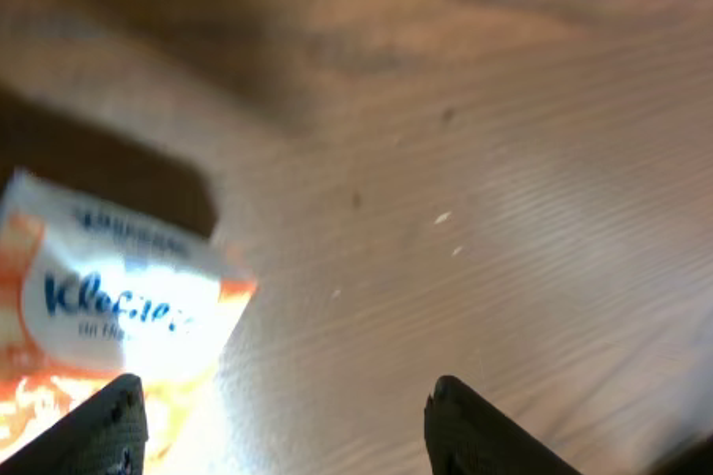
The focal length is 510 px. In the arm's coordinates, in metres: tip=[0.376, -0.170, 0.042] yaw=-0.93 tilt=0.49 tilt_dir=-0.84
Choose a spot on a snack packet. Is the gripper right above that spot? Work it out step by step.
Snack packet: at (100, 294)
Going straight down, the gripper lands at: (222, 326)
Error right in the picture: about -0.024 m
Error up in the picture: about 0.014 m
Picture right, in the arm's axes = (cos(yaw), sin(yaw)) = (cos(-0.93), sin(-0.93)) = (0.598, -0.802)
Picture up, in the arm's axes = (-sin(yaw), cos(yaw)) = (0.802, 0.598)
Move = error right * picture right + error up * picture up = -0.024 * (0.598, -0.802) + 0.014 * (0.802, 0.598) = (-0.003, 0.028) m
New position = tip + move = (0.376, -0.170) + (-0.003, 0.028) = (0.373, -0.142) m
Distance to move = sqrt((-0.003)^2 + 0.028^2) = 0.028 m
Lined up (within 0.02 m)? 0.028 >= 0.02, so no
